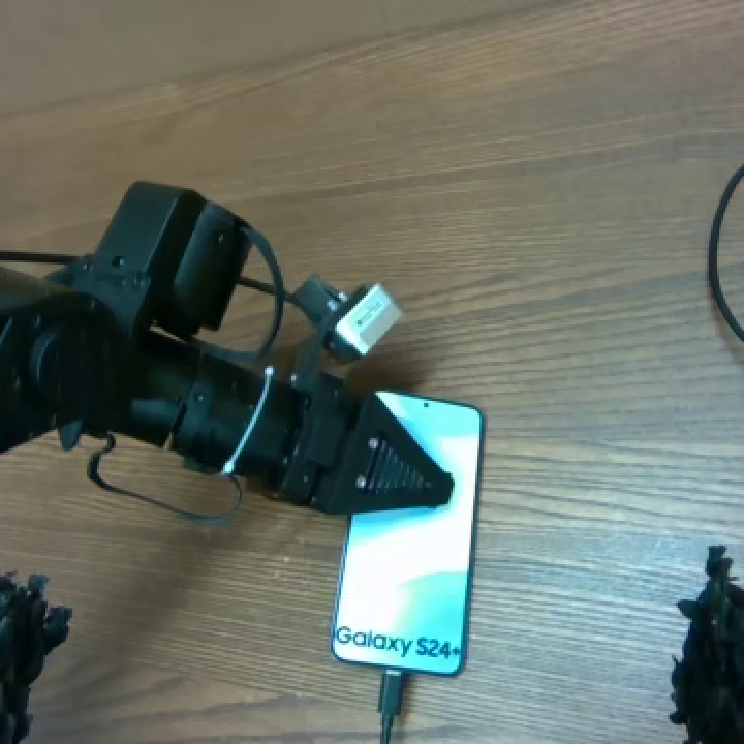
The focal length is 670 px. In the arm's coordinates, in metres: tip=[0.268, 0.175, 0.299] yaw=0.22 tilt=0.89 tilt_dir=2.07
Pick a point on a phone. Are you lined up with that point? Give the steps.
Phone: at (406, 569)
Going straight down, the gripper lands at: (553, 650)
Gap right in the image ≈ -0.077 m
Gap up in the image ≈ 0.044 m
Image right, in the arm's axes = (cos(yaw), sin(yaw)) = (cos(0.22), sin(0.22)) = (0.976, 0.218)
Image up, in the arm's axes = (-sin(yaw), cos(yaw)) = (-0.218, 0.976)
Move = gap right × image right + gap up × image up = -0.077 × (0.976, 0.218) + 0.044 × (-0.218, 0.976) = (-0.085, 0.026) m
Goal = tip + move = (0.268, 0.175) + (-0.085, 0.026) = (0.183, 0.201) m
Distance to move = √((-0.085)² + 0.026²) = 0.089 m
Lined up (within 0.02 m)? 0.089 ≥ 0.02, so no
